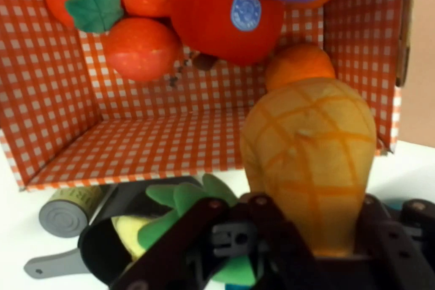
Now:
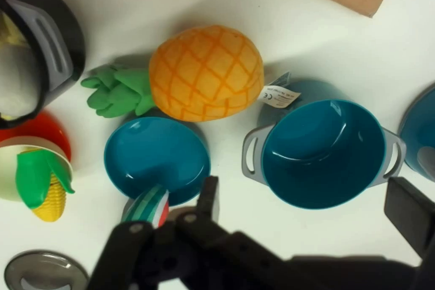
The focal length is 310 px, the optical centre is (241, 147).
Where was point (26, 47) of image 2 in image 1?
hidden
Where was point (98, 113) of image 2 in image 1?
hidden
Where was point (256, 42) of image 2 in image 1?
hidden
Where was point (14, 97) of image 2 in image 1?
hidden
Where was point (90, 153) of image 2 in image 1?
hidden
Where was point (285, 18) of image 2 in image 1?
[375, 159]
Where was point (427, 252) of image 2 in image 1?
on the gripper
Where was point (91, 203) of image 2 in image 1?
out of view
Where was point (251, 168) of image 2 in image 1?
hidden
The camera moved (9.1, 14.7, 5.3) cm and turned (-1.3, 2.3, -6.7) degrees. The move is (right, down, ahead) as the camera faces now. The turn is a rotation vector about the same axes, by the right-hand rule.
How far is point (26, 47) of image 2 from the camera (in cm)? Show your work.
Match in image 1: hidden, so can't triangulate
Depth ~ 24.8 cm
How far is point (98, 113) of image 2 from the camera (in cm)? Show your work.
Match in image 1: hidden, so can't triangulate
Depth ~ 30.2 cm
